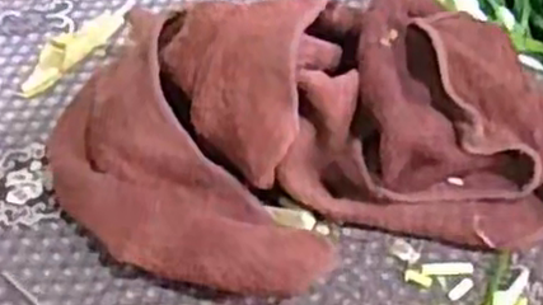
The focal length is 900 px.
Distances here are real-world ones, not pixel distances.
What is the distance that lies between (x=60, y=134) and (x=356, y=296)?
18.3cm

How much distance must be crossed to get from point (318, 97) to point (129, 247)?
0.117 metres

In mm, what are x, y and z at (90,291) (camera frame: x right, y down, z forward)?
(-89, 69, 443)

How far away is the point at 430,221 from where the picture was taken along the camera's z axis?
451mm

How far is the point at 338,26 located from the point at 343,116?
7.4 centimetres

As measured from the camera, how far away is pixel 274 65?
418mm

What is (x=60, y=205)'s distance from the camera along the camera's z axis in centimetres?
47.7

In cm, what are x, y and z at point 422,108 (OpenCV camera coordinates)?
(7.5, -2.2, 45.0)

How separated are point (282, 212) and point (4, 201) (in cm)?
15.2

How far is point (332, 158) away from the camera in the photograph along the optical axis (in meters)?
0.456

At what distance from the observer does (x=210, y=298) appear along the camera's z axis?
44.0 centimetres

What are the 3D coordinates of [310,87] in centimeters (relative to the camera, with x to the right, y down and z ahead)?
(1.9, -3.2, 43.7)

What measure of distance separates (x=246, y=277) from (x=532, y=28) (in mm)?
329

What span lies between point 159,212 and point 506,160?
0.174 metres

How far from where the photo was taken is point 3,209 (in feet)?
1.576

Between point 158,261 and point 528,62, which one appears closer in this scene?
point 158,261

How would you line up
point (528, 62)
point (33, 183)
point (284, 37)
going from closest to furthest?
point (284, 37) < point (33, 183) < point (528, 62)

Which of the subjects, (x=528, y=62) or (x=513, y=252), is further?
(x=528, y=62)

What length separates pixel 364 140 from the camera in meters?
0.449

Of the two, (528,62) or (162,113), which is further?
(528,62)

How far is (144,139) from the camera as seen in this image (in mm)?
448

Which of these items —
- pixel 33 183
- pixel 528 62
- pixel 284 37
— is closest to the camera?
pixel 284 37

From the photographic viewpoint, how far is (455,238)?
44.6 centimetres
